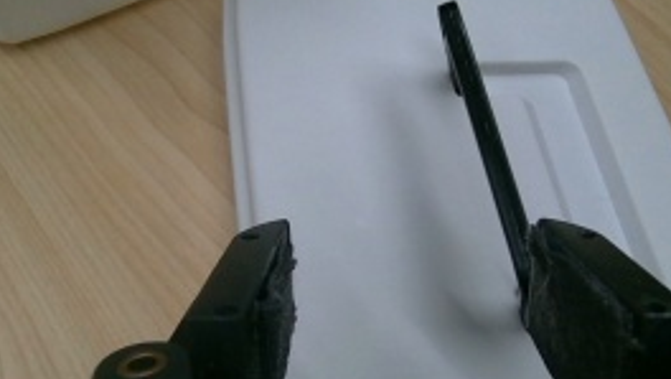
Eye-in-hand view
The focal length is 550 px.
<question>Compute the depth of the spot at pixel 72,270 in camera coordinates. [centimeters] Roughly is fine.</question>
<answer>19</answer>
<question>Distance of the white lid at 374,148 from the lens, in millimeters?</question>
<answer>202</answer>
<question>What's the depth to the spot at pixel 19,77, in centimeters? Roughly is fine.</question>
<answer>23</answer>
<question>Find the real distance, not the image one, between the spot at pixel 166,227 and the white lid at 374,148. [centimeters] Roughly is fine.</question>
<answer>8</answer>
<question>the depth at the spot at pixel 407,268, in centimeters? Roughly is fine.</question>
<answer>18</answer>
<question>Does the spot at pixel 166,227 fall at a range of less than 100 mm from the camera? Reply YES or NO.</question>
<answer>NO.</answer>
